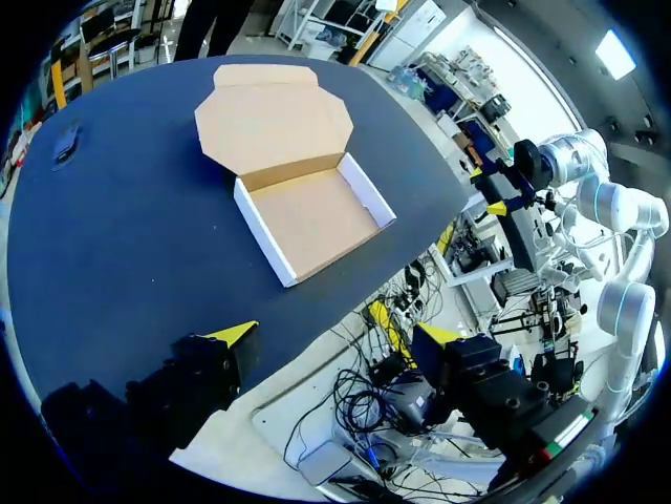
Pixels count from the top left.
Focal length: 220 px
- Measure the straight-line distance from the box near (305, 200) to the spot at pixel (193, 307). Measure in cm. Return JSON.
- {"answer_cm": 21.0}
- depth from camera for the box near (305, 200)
Measure in cm. Return JSON.
- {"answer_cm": 31.7}
- Distance of the spot at pixel (363, 417) from the lens (cm)? Return JSON.
- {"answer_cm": 80.8}
